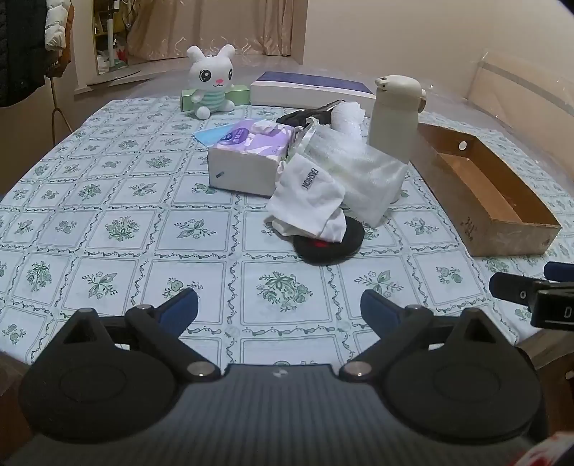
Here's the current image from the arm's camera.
More than 0.14 meters between the camera and point (291,206)?
Answer:
Yes.
Report the point-to-point distance between point (291,206) and point (435,129). Use metres.
Answer:
0.442 meters.
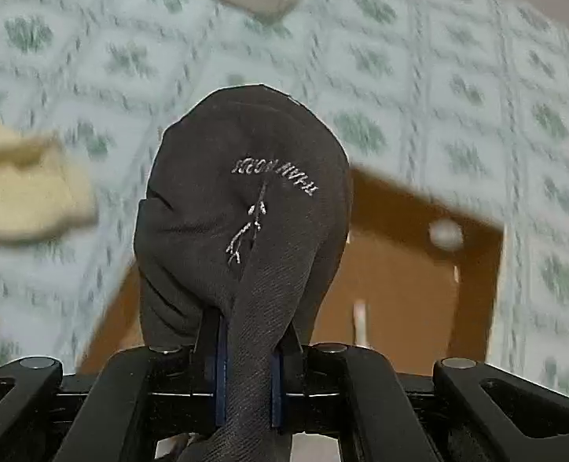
More than 1 meter between the camera and point (222,17)?
Answer:
No.
Report the point-to-point distance between point (248,342) and point (222,17). Use metres.
Answer:
0.452 meters.
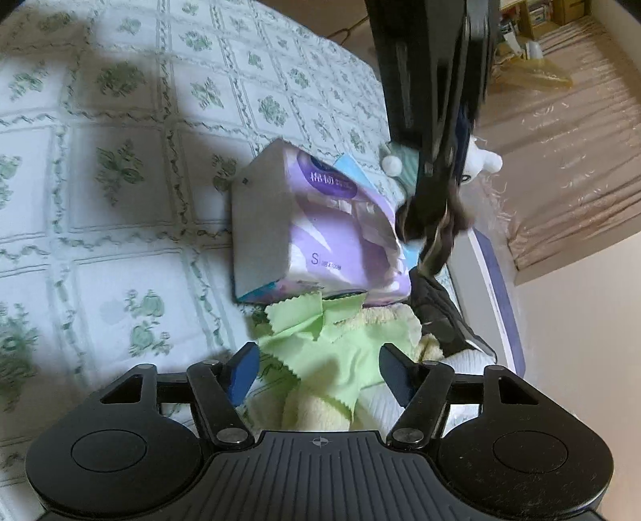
More than 0.07 meters between the camera and point (469,222)?
Answer:
Yes.
Report the point-to-point distance between point (258,121) and point (469,222). Use metres.
Answer:
0.224 meters.
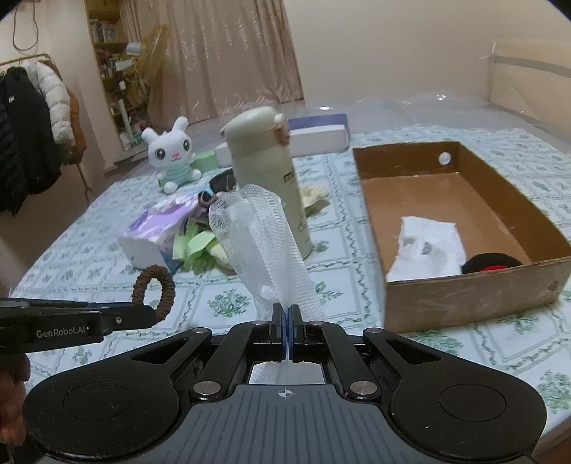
More than 3 meters between the camera and point (118,154)?
Answer:
No.
Report the point-to-point distance between point (114,144) and point (139,48). Use metres.
Answer:
0.765 meters.
